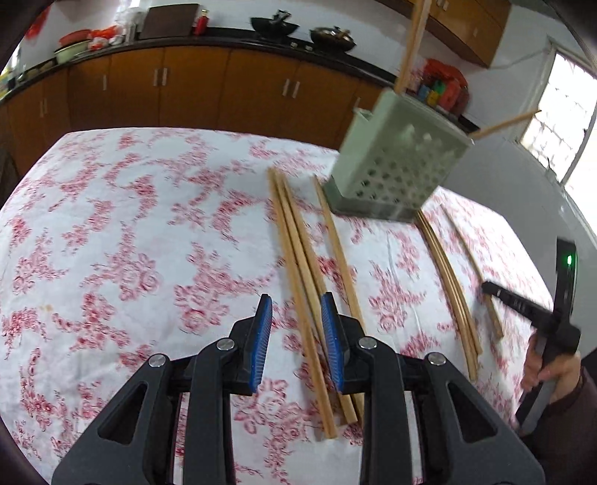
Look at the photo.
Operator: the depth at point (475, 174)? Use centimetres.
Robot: Approximately 140.3 cm.
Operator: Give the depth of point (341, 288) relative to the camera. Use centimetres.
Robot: Approximately 18.2 cm.
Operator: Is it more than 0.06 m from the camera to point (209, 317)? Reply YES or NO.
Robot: YES.
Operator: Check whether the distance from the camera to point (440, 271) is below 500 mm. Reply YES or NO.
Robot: YES.
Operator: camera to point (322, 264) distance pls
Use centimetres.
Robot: Approximately 19.3 cm.
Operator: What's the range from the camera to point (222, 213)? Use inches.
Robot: Approximately 7.8 in.
